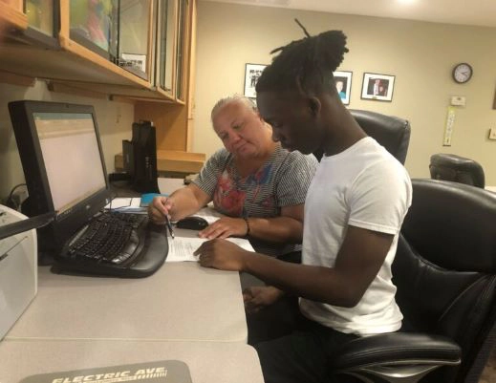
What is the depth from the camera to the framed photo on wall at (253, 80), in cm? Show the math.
Edge pixels: (257, 63), (245, 96)
Real span across the line of sight ≈ 37.6 cm
Span in pixels = sqrt((257 - 245)^2 + (96 - 63)^2) = 35 px
Focal length ≈ 380 px
Depth = focal length * real span / span in pixels = 380 * 37.6 / 35 = 408.2 cm
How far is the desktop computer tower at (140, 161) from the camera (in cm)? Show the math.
Edge pixels: (138, 122), (142, 193)
Real span across the line of sight ≈ 35.6 cm
Span in pixels = sqrt((142 - 138)^2 + (193 - 122)^2) = 71 px
Depth = focal length * real span / span in pixels = 380 * 35.6 / 71 = 190.5 cm
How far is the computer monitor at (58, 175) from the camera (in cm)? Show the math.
Edge pixels: (24, 100), (56, 251)
Real span across the line of sight ≈ 38.0 cm
Span in pixels = sqrt((56 - 24)^2 + (251 - 100)^2) = 154 px
Depth = focal length * real span / span in pixels = 380 * 38.0 / 154 = 93.8 cm
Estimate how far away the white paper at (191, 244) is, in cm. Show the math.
Edge pixels: (168, 250), (254, 250)
Real span across the line of sight ≈ 25.3 cm
Span in pixels = 254 - 168 = 86 px
Depth = focal length * real span / span in pixels = 380 * 25.3 / 86 = 111.8 cm
